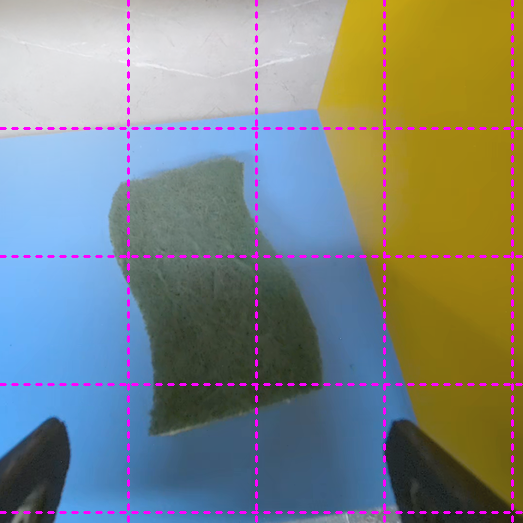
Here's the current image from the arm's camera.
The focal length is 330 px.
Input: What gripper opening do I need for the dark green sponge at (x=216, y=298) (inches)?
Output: Best guess: 2.6 inches.
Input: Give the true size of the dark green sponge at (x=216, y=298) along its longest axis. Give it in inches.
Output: Looks like 4.4 inches.
